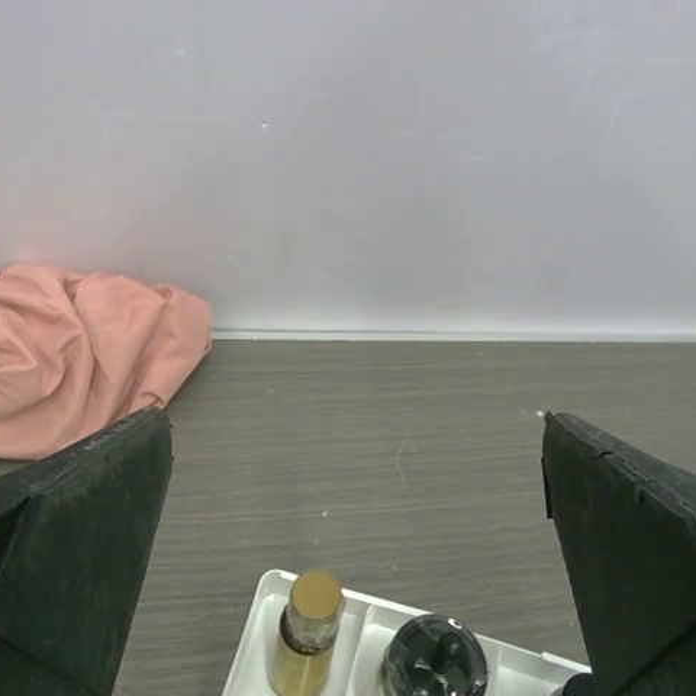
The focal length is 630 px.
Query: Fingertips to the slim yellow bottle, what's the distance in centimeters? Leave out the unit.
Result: 30.1
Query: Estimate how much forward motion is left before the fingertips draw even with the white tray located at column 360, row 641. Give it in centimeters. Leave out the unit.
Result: 5.3
